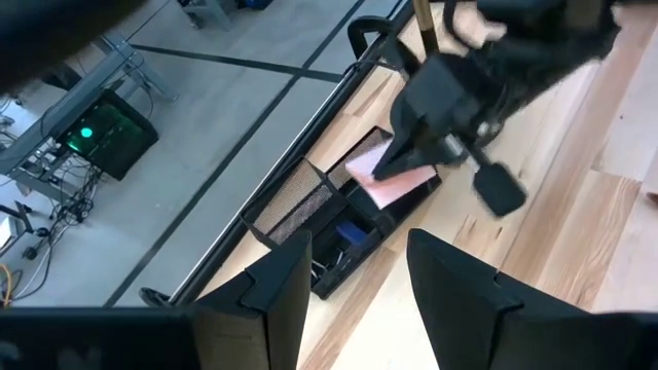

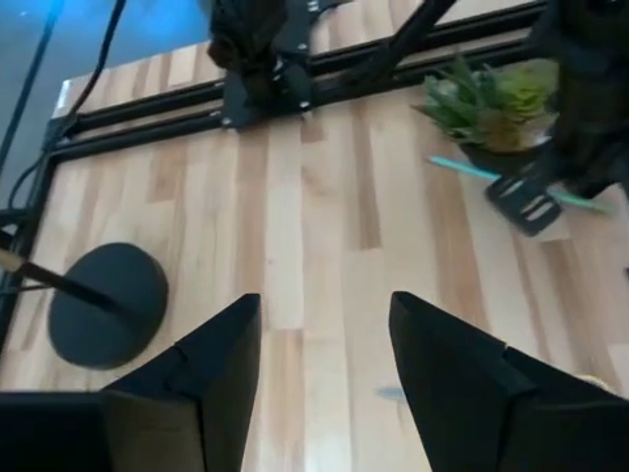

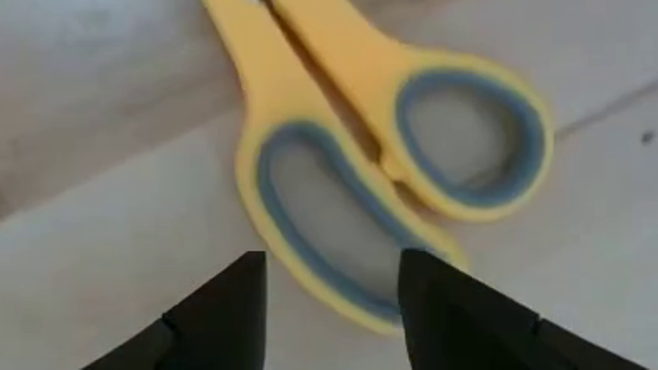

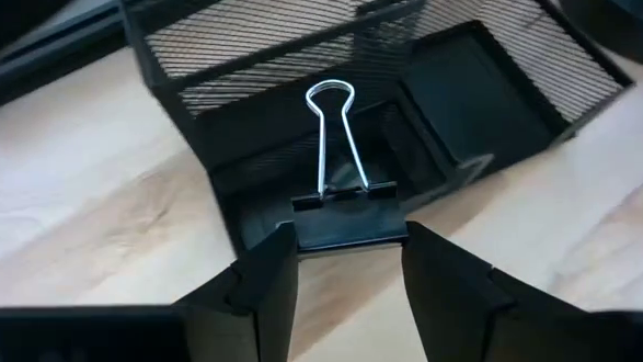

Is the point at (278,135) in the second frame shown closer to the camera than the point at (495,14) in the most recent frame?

no

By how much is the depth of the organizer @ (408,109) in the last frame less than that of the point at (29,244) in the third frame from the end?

0.36 meters

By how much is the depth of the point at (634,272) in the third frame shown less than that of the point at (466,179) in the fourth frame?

0.04 meters

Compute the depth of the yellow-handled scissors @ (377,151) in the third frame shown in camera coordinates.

approx. 0.14 meters

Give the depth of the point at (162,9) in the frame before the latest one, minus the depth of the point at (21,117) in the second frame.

-2.08 meters

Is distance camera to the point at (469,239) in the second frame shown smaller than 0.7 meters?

yes

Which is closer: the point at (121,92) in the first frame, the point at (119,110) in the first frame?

the point at (119,110) in the first frame

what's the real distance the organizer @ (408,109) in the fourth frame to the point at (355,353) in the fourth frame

approx. 0.14 meters

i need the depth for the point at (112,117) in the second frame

approx. 0.64 meters

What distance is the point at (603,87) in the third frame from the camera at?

approx. 0.15 meters

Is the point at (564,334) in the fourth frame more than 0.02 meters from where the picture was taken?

yes

